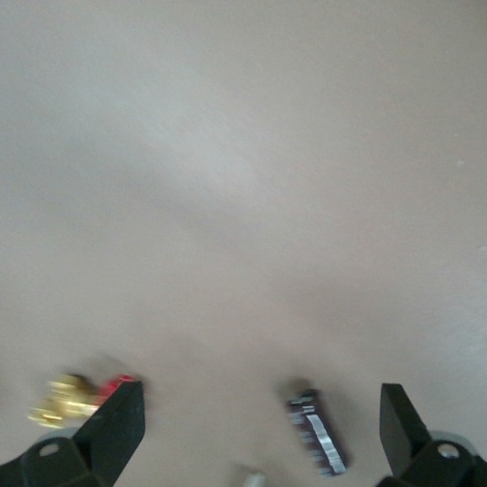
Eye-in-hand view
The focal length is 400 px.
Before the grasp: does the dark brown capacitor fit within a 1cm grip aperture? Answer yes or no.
No.
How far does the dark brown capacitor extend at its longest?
6.8cm.
